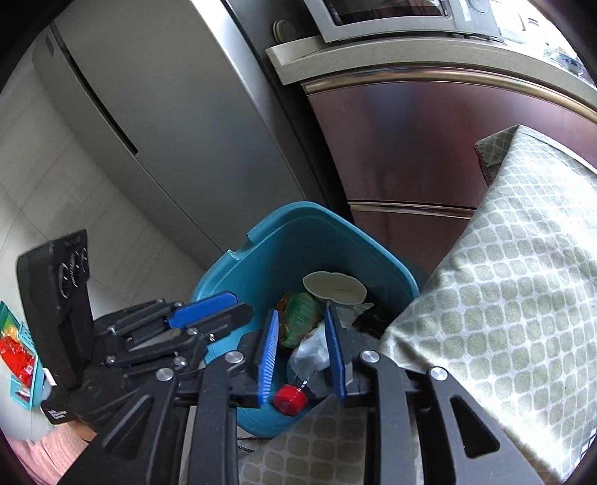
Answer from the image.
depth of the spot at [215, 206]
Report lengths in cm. That's 64.9 centimetres.
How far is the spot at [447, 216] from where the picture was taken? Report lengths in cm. It's about 46.7 centimetres away.
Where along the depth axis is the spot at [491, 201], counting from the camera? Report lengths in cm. Roughly 10.8 centimetres from the viewpoint.
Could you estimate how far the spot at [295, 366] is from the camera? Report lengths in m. Depth: 0.239 metres.
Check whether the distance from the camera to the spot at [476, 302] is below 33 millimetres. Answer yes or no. no
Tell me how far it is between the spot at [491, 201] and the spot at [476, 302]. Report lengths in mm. My estimate is 76 millimetres.
